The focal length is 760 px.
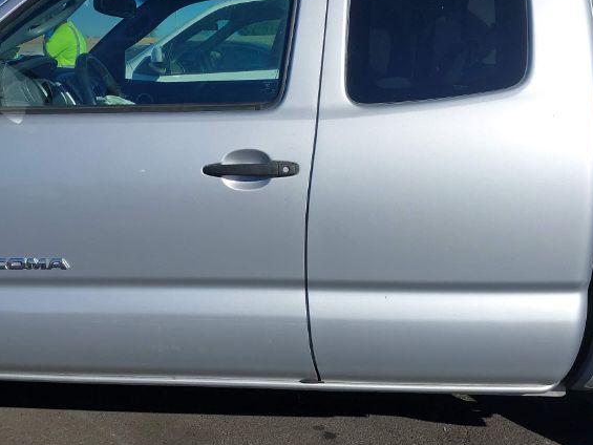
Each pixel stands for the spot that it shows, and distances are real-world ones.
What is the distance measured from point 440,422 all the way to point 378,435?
293 mm

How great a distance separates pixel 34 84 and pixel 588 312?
6.62 ft

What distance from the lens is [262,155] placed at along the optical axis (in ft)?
7.71

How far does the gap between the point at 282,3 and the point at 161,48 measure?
0.61m

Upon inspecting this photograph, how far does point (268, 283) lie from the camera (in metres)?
2.45

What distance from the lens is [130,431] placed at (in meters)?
3.13

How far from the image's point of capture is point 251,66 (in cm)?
256

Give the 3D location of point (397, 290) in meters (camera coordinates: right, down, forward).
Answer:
(0.32, 0.21, 2.45)

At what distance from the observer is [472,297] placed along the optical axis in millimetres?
2448

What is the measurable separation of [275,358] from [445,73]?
1.07m

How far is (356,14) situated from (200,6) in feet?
2.32

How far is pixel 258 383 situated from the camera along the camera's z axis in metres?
2.61

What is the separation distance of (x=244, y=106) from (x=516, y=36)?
2.93 feet

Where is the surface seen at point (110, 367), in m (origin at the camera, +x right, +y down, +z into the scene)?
(-0.64, 0.50, 2.58)

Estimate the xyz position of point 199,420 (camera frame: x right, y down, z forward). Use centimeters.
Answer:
(-41, 84, 323)

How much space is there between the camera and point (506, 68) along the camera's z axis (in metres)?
2.41

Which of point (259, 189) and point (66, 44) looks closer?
point (259, 189)

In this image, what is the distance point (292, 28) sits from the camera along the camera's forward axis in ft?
8.00

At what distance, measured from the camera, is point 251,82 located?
250 cm
